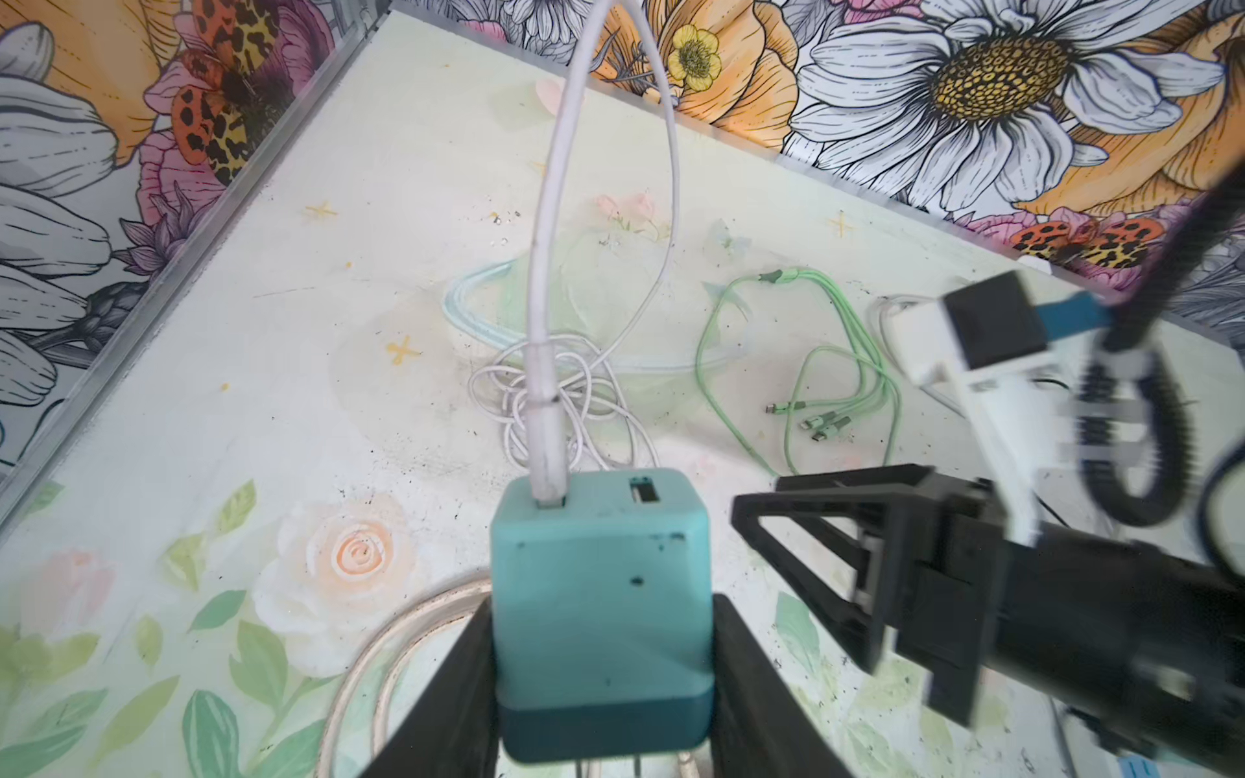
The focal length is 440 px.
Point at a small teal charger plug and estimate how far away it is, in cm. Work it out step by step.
Pixel: (603, 587)
Opposite edges: (493, 620), (711, 610)
Size in the image = √((711 − 493)² + (620 − 610)²) = 218 px
Actual size ≈ 3.8 cm
Depth = focal length × actual size / size in the image = 440 × 3.8 / 218 = 7.7 cm
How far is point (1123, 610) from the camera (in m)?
0.137
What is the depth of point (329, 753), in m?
0.241
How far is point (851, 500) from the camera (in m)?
0.178
